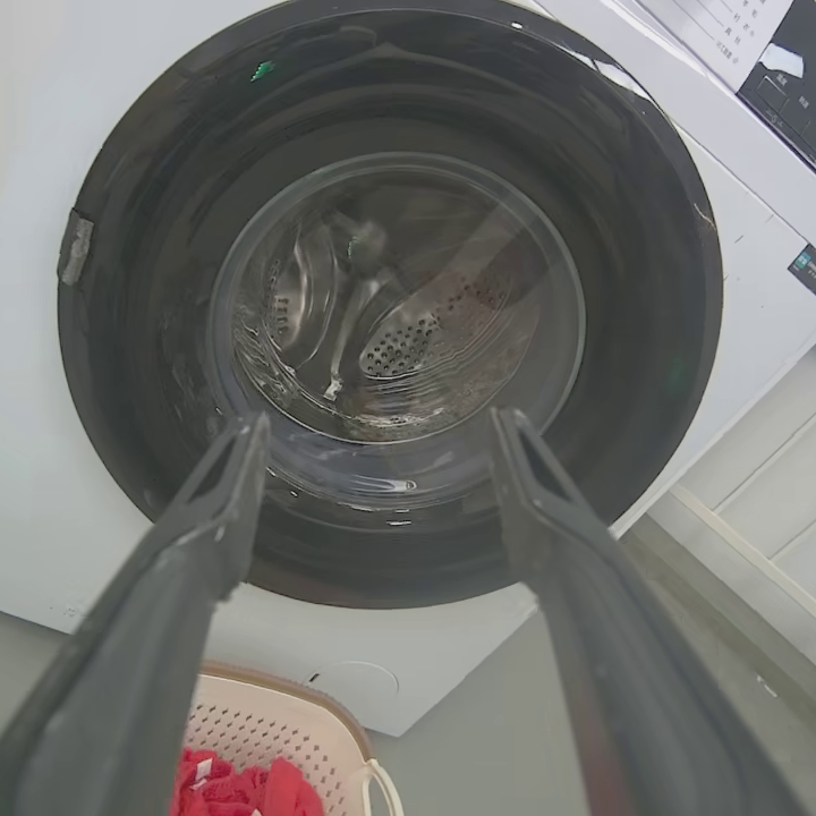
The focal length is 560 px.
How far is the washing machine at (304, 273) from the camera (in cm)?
44.7
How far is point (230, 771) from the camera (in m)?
0.512
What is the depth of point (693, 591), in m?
1.774
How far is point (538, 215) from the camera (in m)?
0.407
